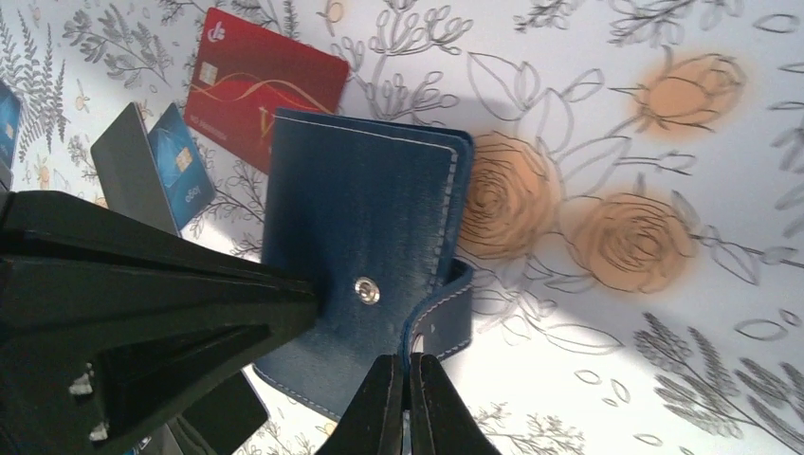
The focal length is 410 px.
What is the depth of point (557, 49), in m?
0.113
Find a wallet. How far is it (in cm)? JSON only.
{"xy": [370, 177], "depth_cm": 12.4}
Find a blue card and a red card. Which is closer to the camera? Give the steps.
Blue card: pixel (176, 158), depth ≈ 19.9 cm
Red card: pixel (261, 73), depth ≈ 16.7 cm
Comparison: 16.7 < 19.9
Closer to the camera: red card
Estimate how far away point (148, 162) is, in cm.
21.0
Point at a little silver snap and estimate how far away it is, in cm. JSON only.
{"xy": [367, 289], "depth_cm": 13.0}
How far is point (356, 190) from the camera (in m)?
0.127
